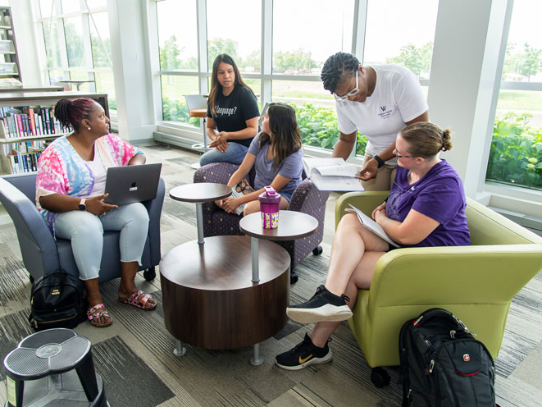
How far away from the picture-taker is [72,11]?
8.20m

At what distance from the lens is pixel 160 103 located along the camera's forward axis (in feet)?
23.5

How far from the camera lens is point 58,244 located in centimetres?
215

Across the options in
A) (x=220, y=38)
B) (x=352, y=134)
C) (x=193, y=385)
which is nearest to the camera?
(x=193, y=385)

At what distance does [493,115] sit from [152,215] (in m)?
2.87

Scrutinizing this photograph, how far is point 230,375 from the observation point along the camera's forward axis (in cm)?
181

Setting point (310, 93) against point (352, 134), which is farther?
point (310, 93)

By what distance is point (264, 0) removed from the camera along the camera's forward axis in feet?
16.3

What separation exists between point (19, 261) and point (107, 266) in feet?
3.38

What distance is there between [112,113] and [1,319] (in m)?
6.83

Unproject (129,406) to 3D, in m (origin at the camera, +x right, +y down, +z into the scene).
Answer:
(-0.57, 0.81, 1.64)

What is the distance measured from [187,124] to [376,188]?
5.06 meters

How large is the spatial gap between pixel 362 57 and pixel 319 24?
0.76 m

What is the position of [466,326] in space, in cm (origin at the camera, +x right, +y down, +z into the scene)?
(78, 49, 165)

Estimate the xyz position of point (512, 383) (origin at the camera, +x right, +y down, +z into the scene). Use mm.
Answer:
(1049, 783, 1787)

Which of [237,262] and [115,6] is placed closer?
[237,262]

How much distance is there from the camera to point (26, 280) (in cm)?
265

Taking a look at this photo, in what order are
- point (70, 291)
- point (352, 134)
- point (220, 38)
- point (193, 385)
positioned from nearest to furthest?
point (193, 385), point (70, 291), point (352, 134), point (220, 38)

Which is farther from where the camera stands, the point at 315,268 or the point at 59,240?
the point at 315,268

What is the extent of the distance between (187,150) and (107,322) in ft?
15.2

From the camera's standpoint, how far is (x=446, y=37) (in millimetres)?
3235

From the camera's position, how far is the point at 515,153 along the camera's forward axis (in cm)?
353

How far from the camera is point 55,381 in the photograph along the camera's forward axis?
4.56ft
